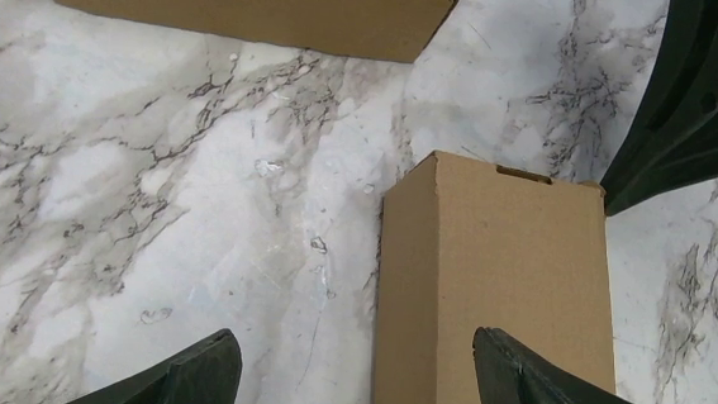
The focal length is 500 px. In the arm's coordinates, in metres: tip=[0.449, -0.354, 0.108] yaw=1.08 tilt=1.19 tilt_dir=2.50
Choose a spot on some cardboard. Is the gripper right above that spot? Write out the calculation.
Cardboard: pixel (493, 246)
Where the gripper would land: (300, 368)
Error right in the image ≈ 0.069 m
Error up in the image ≈ 0.047 m
Image right, in the arm's axes = (cos(yaw), sin(yaw)) = (cos(1.08), sin(1.08)) = (0.471, 0.882)
Image up, in the arm's axes = (-sin(yaw), cos(yaw)) = (-0.882, 0.471)
Move = error right × image right + error up × image up = 0.069 × (0.471, 0.882) + 0.047 × (-0.882, 0.471) = (-0.009, 0.083) m
Target = tip + move = (0.449, -0.354) + (-0.009, 0.083) = (0.440, -0.271) m
Distance to move = √((-0.009)² + 0.083²) = 0.083 m
Lined up (within 0.02 m)? 0.083 ≥ 0.02, so no
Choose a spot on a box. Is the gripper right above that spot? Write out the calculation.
Box: pixel (369, 12)
Where the gripper would land: (300, 368)
Error right in the image ≈ 0.018 m
Error up in the image ≈ 0.167 m
Image right, in the arm's axes = (cos(yaw), sin(yaw)) = (cos(1.08), sin(1.08)) = (0.471, 0.882)
Image up, in the arm's axes = (-sin(yaw), cos(yaw)) = (-0.882, 0.471)
Move = error right × image right + error up × image up = 0.018 × (0.471, 0.882) + 0.167 × (-0.882, 0.471) = (-0.139, 0.095) m
Target = tip + move = (0.449, -0.354) + (-0.139, 0.095) = (0.310, -0.259) m
Distance to move = √((-0.139)² + 0.095²) = 0.168 m
Lined up (within 0.02 m)? 0.168 ≥ 0.02, so no
